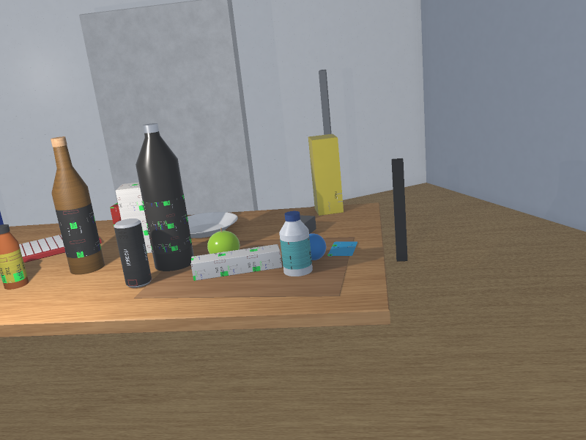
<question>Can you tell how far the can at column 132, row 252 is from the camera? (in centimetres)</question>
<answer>111.0</answer>
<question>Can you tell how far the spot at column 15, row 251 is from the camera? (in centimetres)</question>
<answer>119.1</answer>
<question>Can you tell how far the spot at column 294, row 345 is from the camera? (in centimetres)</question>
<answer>253.8</answer>
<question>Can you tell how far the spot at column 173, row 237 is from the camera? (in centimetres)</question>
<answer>118.6</answer>
